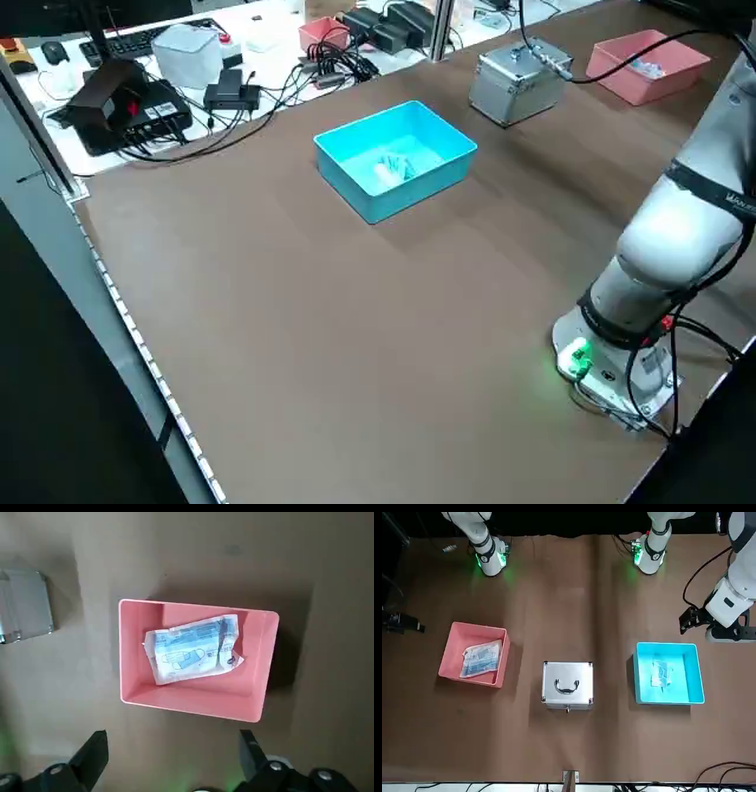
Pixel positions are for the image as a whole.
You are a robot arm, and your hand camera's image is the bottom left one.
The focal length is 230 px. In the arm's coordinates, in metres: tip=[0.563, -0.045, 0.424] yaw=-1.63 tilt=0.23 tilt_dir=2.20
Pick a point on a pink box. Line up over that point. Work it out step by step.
Pink box: pixel (198, 708)
Where the gripper would land: (214, 633)
Offset right in the picture ≈ -0.027 m
Offset up in the picture ≈ -0.166 m
Picture right, in the arm's axes = (cos(yaw), sin(yaw)) = (cos(-1.63), sin(-1.63)) = (-0.059, -0.998)
Picture up, in the arm's axes = (-sin(yaw), cos(yaw)) = (0.998, -0.059)
Move = offset right · picture right + offset up · picture up = -0.027 · (-0.059, -0.998) + (-0.166) · (0.998, -0.059) = (-0.164, 0.037) m
New position = tip + move = (0.563, -0.045) + (-0.164, 0.037) = (0.399, -0.008) m
Length of the move = √((-0.164)² + 0.037²) = 0.168 m
Lined up already (within 0.02 m)? 0.168 ≥ 0.02, so no
